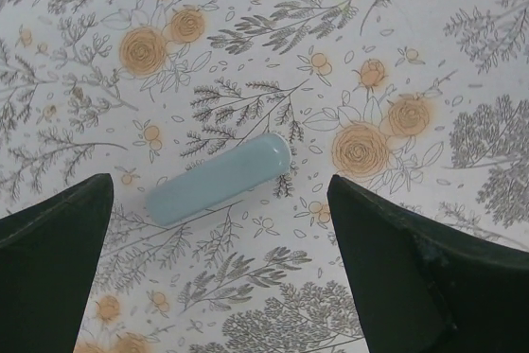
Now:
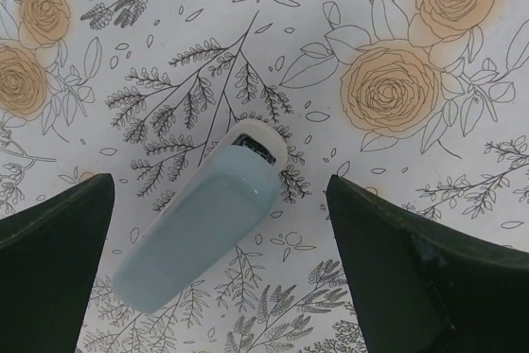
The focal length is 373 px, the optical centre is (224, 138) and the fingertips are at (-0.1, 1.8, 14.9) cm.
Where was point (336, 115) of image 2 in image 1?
[326, 153]
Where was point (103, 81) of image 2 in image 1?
[200, 77]
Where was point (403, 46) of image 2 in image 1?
[375, 130]
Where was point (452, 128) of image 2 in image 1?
[385, 186]
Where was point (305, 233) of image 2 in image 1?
[276, 222]
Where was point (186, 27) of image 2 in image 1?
[265, 70]
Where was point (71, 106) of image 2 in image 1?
[170, 82]
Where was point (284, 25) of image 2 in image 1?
[319, 92]
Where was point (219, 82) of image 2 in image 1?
[268, 107]
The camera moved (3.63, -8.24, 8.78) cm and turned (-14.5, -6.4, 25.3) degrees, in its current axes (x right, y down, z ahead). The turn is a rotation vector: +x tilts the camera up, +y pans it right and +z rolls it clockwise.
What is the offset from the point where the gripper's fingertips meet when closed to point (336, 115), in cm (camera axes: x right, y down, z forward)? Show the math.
Same point in image 1: (326, 153)
Lens distortion: small
With the camera's turn undone = (326, 153) rotated by (14.5, 6.4, -25.3) degrees = (351, 0)
Disparity in y = 0 - 115 = -115 px
Pixels from centre = 0 - 138 = -138 px
Depth = (focal length * move down - pixels from centre * move ahead) / disparity = (373 * (-8.24) - (-138) * 8.78) / (-115) = (-3073.52 - (-1211.64)) / (-115) = -1861.88 / (-115) = 16.2 cm
Right of the camera = (x - centre x) * depth / focal length = (336 - 224) * 16.2 / 373 = 4.9 cm
Down from the camera = (y - centre y) * depth / focal length = (115 - 138) * 16.2 / 373 = -1.0 cm
Offset = (right, down, depth) - fingertips = (4.9, -1.0, 16.2) - (-0.1, 1.8, 14.9) = (5.0, -2.8, 1.3) cm
Would the fingertips close on that exact spot? no
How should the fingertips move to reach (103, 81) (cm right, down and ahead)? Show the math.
Same point in image 1: (200, 77)
Lens distortion: small
With the camera's turn undone = (200, 77) rotated by (14.5, 6.4, -25.3) degrees = (193, -14)
Disparity in y = -14 - 81 = -95 px
Pixels from centre = -14 - 138 = -152 px
Depth = (focal length * move down - pixels from centre * move ahead) / disparity = (373 * (-8.24) - (-152) * 8.78) / (-95) = (-3073.52 - (-1334.56)) / (-95) = -1738.96 / (-95) = 18.3 cm
Right of the camera = (x - centre x) * depth / focal length = (103 - 224) * 18.3 / 373 = -5.9 cm
Down from the camera = (y - centre y) * depth / focal length = (81 - 138) * 18.3 / 373 = -2.8 cm
Offset = (right, down, depth) - fingertips = (-5.9, -2.8, 18.3) - (-0.1, 1.8, 14.9) = (-5.8, -4.6, 3.4) cm
Would the fingertips close on that exact spot? no
